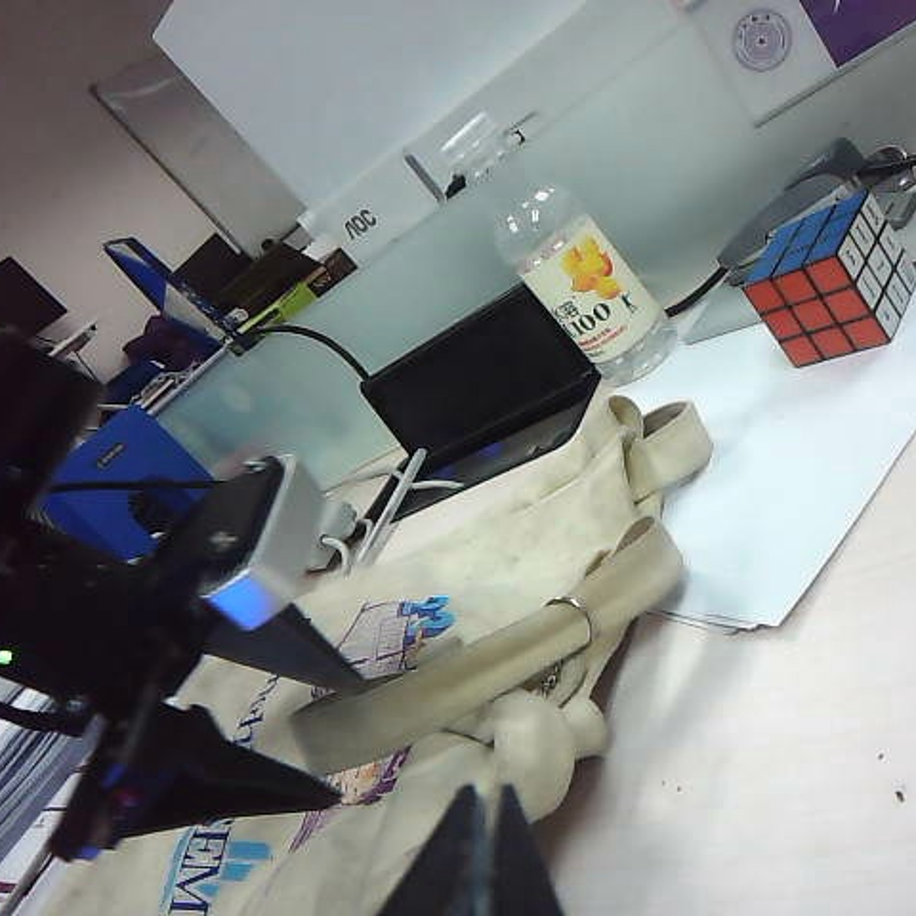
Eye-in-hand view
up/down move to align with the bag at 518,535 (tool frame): down 0.22m
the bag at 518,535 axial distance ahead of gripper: 0.35m
